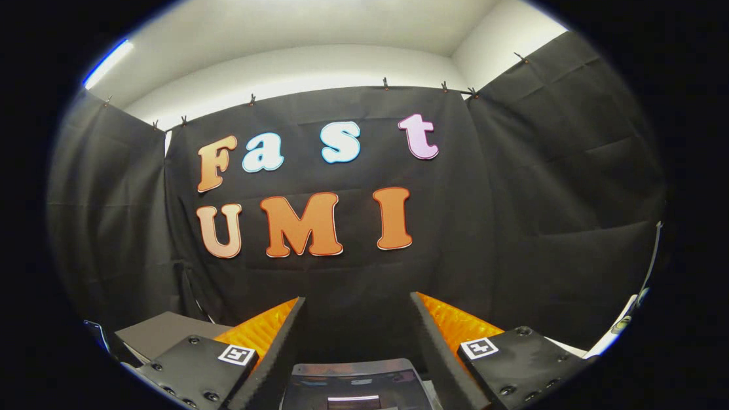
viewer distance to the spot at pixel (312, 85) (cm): 118.9
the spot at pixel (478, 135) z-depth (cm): 113.8
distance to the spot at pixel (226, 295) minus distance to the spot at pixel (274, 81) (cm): -24.9
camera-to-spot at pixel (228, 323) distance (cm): 90.3
